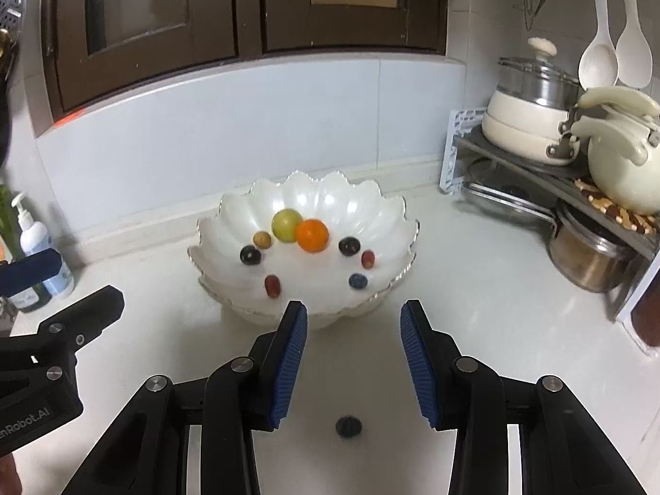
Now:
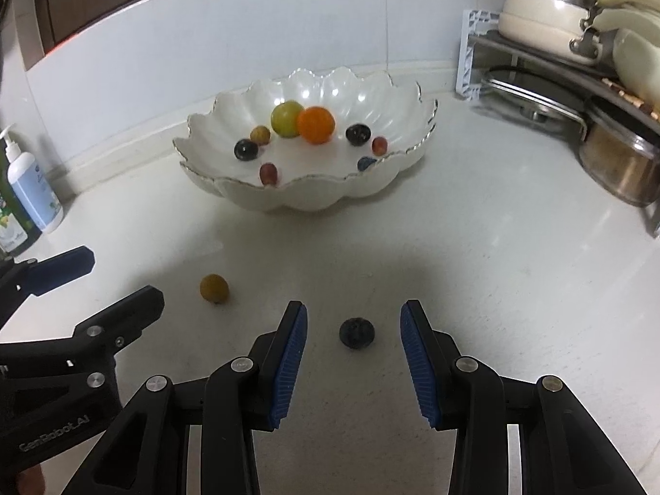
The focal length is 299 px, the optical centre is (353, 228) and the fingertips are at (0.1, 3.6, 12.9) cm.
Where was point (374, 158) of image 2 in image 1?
[363, 275]
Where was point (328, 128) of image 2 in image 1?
[323, 241]
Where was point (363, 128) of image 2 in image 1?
[353, 241]
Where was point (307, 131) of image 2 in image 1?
[305, 243]
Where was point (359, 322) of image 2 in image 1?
[350, 420]
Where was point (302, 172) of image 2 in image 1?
[301, 284]
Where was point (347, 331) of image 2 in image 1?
[341, 427]
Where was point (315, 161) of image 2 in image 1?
[312, 271]
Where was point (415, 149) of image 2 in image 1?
[399, 279]
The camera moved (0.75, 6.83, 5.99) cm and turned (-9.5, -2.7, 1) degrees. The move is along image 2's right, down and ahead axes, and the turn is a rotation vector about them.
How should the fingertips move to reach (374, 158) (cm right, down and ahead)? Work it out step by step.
In image 1: (363, 275)
Lens distortion: small
Without the rotation = (363, 275) rotated by (9.5, 2.7, -1) degrees = (377, 225)
Parallax in y = 225 - 158 = 67 px
Pixels from centre = 225 - 228 = -3 px
Depth = (focal length · move down - pixels from centre · move ahead) / parallax = (299 · 6.83 - (-3) · 5.99) / 67 = (2042.17 - (-17.97)) / 67 = 2060.14 / 67 = 30.7 cm
Right of the camera = (x - centre x) · depth / focal length = (374 - 353) · 30.7 / 299 = 2.2 cm
Down from the camera = (y - centre y) · depth / focal length = (158 - 228) · 30.7 / 299 = -7.2 cm
From the fingertips = (right, down, depth) - fingertips = (2.2, -7.2, 30.7) - (0.1, 3.6, 12.9) = (2.1, -10.8, 17.8) cm
Would closing now pinch that exact spot? no
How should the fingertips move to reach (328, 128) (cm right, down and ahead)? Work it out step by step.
In image 1: (323, 241)
Lens distortion: too large to triangulate
Estimated depth ≈ 33.7 cm
Right of the camera ≈ -3.0 cm
Down from the camera ≈ -11.9 cm
From the fingertips = (right, down, depth) - fingertips = (-3.0, -11.9, 33.7) - (0.1, 3.6, 12.9) = (-3.1, -15.5, 20.8) cm
Would closing now pinch that exact spot? no
